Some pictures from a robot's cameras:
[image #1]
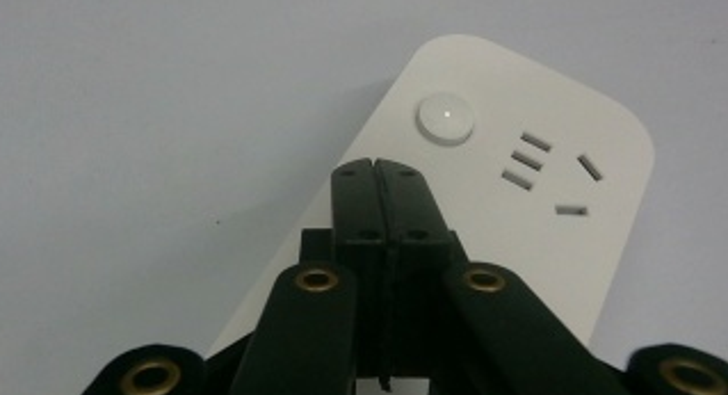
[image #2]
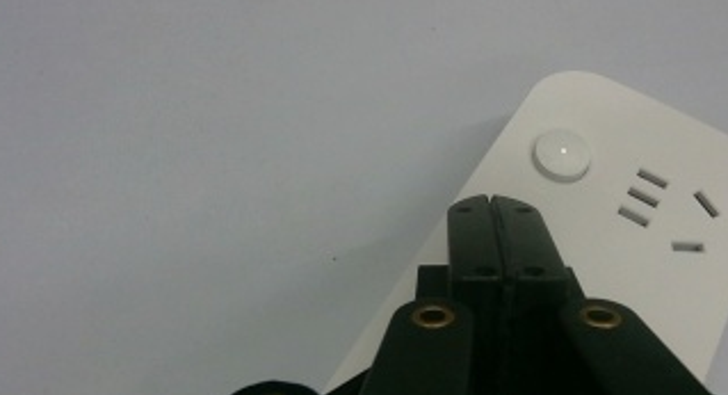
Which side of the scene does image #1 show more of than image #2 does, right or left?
Right
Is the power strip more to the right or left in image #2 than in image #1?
Right
